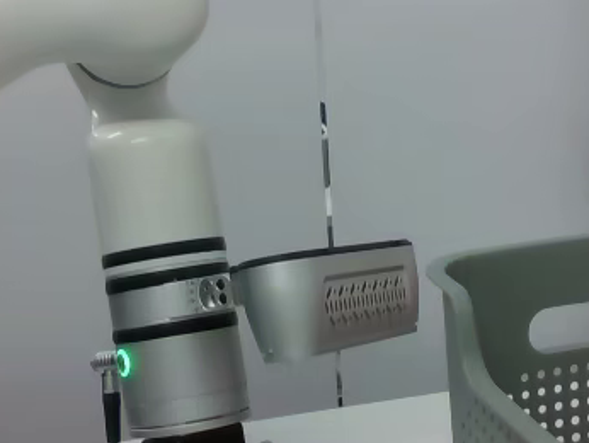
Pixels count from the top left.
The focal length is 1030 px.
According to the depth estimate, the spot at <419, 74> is 88.6 centimeters from the camera.
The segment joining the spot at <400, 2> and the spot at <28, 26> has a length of 49.1 centimeters.
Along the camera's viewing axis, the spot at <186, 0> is 45.5 centimeters out.
